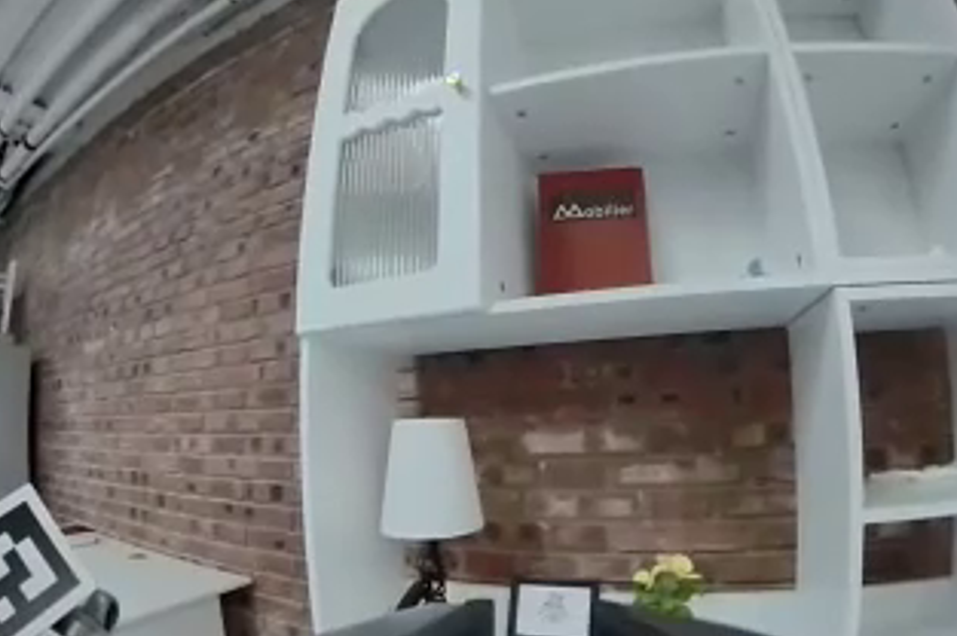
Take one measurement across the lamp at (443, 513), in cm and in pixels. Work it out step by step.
Actual span ≈ 14.5 cm
Edges: (383, 513), (481, 513)
Span in pixels = 481 - 383 = 98 px
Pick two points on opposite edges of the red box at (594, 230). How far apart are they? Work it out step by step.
Actual span ≈ 16.8 cm
Edges: (539, 230), (646, 230)
Span in pixels = 646 - 539 = 107 px
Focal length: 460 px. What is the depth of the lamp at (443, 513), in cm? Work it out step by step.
Distance from the camera = focal length · actual span / span in pixels = 460 · 14.5 / 98 = 68.1 cm
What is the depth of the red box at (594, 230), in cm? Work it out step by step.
Distance from the camera = focal length · actual span / span in pixels = 460 · 16.8 / 107 = 72.2 cm
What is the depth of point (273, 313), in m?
1.058
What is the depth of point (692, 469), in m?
0.770
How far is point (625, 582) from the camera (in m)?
0.783
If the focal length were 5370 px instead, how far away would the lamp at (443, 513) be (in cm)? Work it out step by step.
Distance from the camera = focal length · actual span / span in pixels = 5370 · 14.5 / 98 = 794.5 cm
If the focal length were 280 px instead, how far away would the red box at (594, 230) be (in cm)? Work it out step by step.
Distance from the camera = focal length · actual span / span in pixels = 280 · 16.8 / 107 = 44.0 cm
